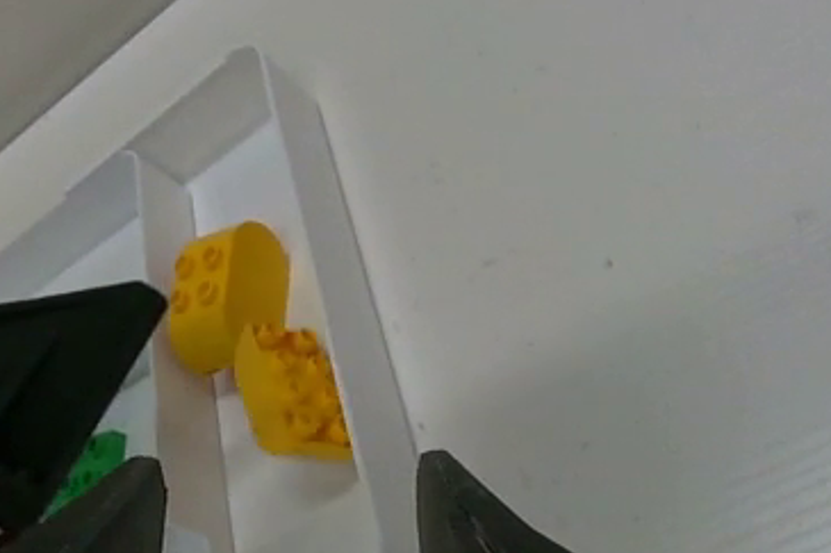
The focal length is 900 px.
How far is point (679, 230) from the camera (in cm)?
29.7
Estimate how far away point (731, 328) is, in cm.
27.5
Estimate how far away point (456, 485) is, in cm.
12.4
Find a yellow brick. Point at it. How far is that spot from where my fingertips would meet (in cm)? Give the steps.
Where the fingertips would meet: pixel (289, 473), depth ≈ 14.9 cm
Yellow brick: pixel (233, 271), depth ≈ 36.6 cm
Forward = object depth - fingertip depth = 36.6 - 14.9 = 21.7 cm
Right of the fingertips ≈ -3.0 cm
Down from the fingertips ≈ -5.4 cm
Total distance = sqrt(forward^2 + right^2 + down^2) = sqrt(21.7^2 + (-3.0)^2 + (-5.4)^2) = 22.6 cm
